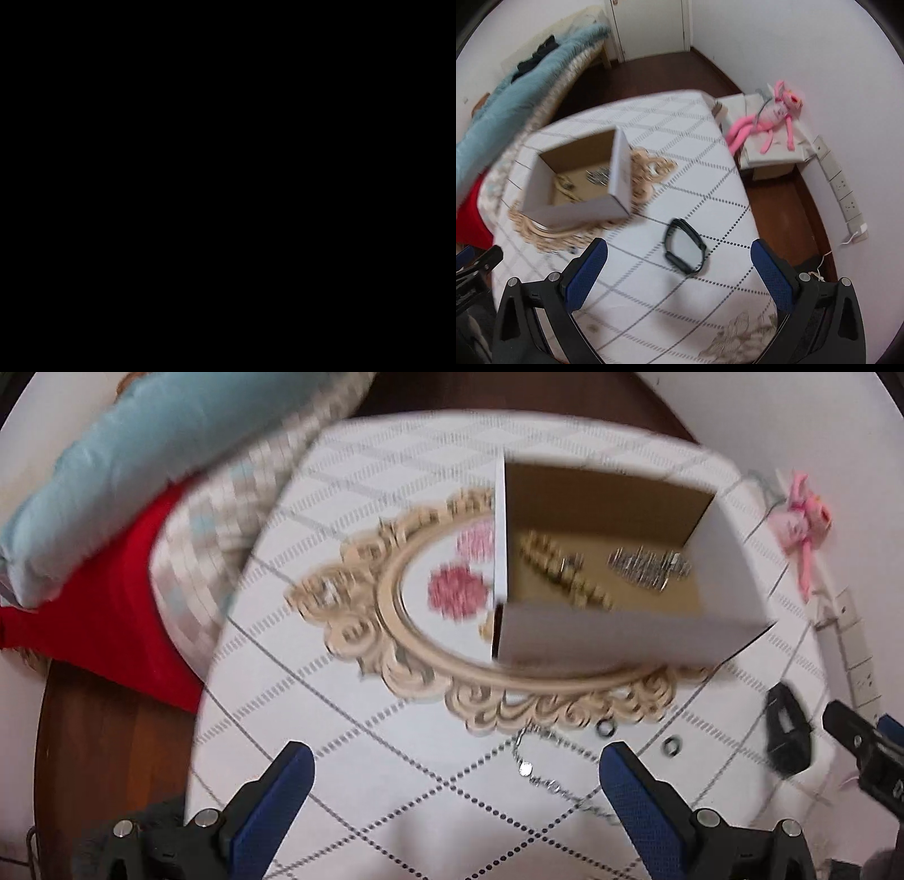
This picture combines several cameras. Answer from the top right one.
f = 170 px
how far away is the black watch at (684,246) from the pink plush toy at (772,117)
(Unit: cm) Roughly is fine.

66 cm

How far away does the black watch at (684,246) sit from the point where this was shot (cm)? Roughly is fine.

22 cm

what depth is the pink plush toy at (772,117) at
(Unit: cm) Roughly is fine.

60 cm

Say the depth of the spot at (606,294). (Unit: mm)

189 mm

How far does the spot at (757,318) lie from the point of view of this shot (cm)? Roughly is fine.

16 cm

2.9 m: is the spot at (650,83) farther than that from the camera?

no

